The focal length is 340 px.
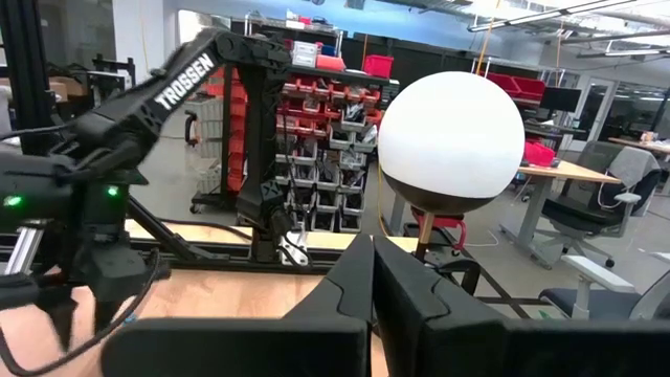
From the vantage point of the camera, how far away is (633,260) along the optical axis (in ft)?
9.082

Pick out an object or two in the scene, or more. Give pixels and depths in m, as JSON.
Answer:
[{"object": "organizer", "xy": [327, 170], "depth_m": 2.329}]

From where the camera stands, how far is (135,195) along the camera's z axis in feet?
9.253

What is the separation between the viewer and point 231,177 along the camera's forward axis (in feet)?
8.502

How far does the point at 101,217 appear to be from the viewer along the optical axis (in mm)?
378

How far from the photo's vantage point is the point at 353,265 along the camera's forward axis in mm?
81

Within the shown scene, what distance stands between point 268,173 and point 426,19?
4862 mm

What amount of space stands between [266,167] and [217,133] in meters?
2.310

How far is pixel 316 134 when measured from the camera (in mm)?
2225

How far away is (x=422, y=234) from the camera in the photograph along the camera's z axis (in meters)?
0.526

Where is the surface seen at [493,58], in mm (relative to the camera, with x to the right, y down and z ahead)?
(2246, -1883, 4802)

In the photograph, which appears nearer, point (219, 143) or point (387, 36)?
point (219, 143)

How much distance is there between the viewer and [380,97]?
222.8cm

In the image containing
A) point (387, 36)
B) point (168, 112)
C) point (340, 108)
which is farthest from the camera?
point (387, 36)

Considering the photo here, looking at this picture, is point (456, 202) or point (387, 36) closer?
point (456, 202)

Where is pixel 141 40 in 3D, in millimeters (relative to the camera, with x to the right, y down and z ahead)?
(-2549, -1960, 4390)

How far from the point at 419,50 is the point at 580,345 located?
5044 millimetres

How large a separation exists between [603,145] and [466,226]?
131.0 centimetres
